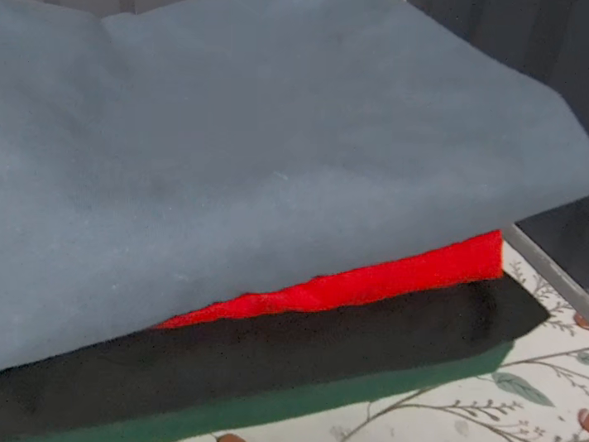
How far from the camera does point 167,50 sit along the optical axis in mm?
285

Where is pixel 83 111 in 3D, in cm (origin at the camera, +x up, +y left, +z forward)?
(4.2, 8.7, 21.5)

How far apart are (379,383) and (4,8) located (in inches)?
9.42

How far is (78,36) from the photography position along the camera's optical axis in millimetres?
265

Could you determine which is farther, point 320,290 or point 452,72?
point 452,72

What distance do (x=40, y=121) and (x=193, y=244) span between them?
0.263 ft

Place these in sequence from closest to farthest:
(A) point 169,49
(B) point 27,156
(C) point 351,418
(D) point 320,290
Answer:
(B) point 27,156
(D) point 320,290
(C) point 351,418
(A) point 169,49

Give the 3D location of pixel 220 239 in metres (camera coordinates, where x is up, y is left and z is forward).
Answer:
(-0.006, 0.025, 0.178)

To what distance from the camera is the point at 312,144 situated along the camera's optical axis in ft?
0.700

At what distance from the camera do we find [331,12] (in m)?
0.304

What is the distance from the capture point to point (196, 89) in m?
0.255

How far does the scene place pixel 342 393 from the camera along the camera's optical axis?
0.231 metres

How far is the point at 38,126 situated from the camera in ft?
0.641

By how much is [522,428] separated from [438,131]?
11.7 cm

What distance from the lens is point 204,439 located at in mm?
222

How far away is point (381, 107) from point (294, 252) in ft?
0.259

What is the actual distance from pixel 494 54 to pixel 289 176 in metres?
0.258

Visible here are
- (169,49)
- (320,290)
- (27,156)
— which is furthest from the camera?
(169,49)

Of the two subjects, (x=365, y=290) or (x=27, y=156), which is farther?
(x=365, y=290)

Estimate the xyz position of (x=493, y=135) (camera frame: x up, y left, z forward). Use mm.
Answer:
(28, -68, 222)

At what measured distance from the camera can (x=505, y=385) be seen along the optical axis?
0.848 ft

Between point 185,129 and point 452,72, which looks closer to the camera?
point 185,129

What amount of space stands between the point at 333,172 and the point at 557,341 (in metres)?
0.147
